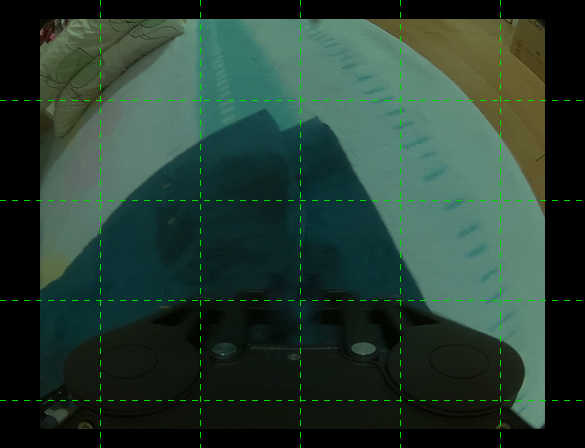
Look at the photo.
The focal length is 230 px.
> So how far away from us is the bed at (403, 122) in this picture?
19.5 centimeters
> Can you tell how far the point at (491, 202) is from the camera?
15.7 centimeters
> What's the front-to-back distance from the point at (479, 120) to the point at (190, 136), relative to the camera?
7.4 centimeters
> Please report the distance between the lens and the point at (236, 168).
18.0 centimeters
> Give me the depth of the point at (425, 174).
17.8 centimeters
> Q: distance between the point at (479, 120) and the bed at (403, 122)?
9.8 centimeters
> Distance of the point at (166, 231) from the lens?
17.9 centimeters
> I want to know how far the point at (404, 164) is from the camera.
18.4 centimeters
